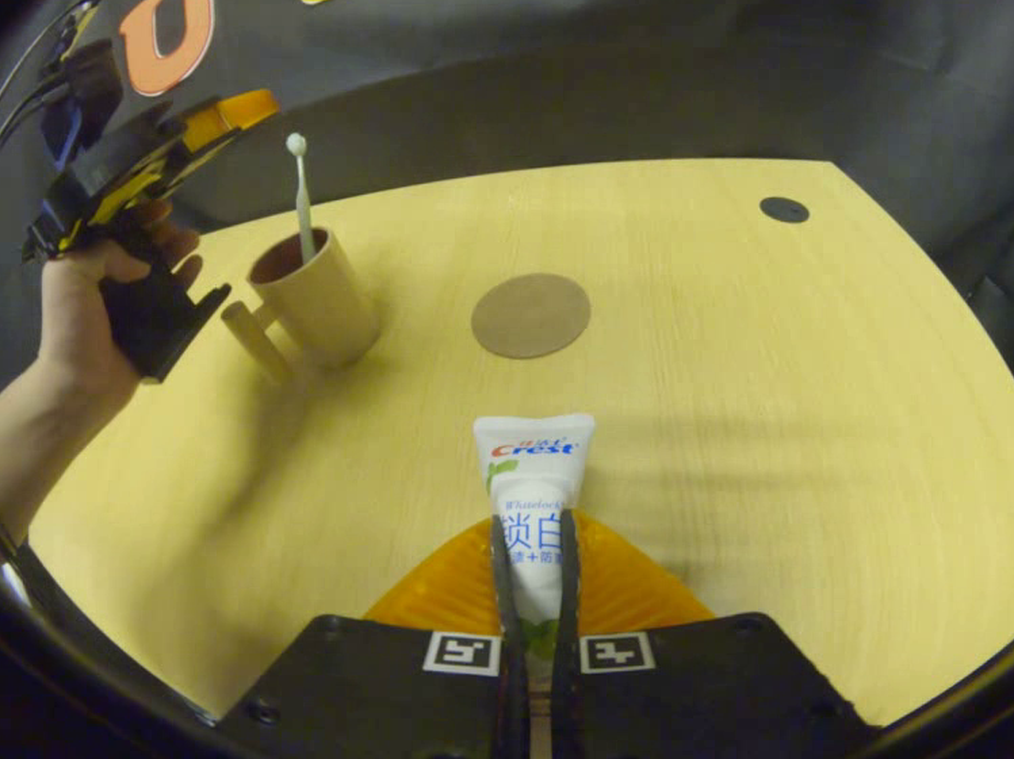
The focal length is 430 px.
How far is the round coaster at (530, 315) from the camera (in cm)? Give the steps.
Physical size: about 9.3 cm
Opposite edges: (472, 326), (591, 306)
Size in pixels = sqrt((591 - 472)^2 + (326 - 306)^2) = 121 px
Distance from the camera = focal length * physical size / size in pixels = 430 * 9.3 / 121 = 33.0 cm
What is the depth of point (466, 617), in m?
0.075
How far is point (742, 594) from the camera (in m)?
0.163
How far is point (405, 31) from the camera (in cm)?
35.6
